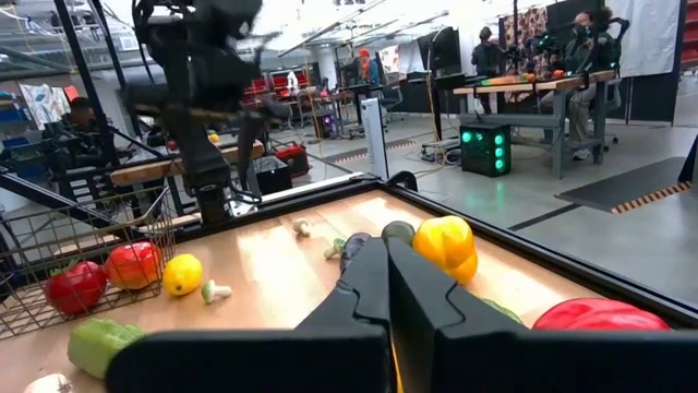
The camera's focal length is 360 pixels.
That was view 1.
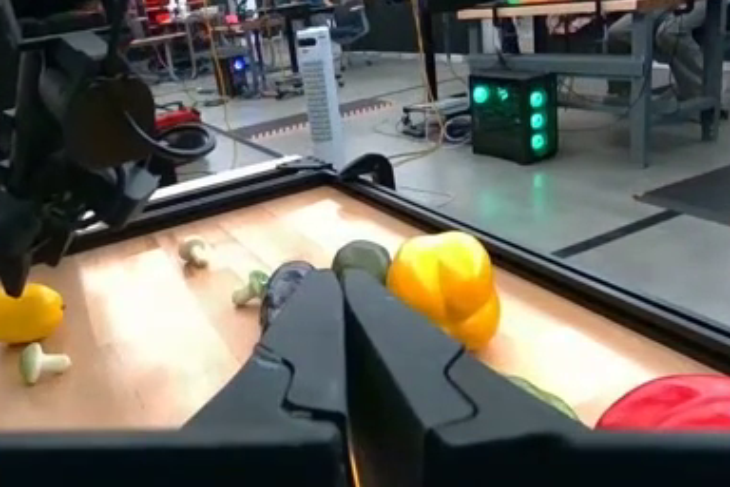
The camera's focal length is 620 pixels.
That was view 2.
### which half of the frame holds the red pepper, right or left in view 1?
right

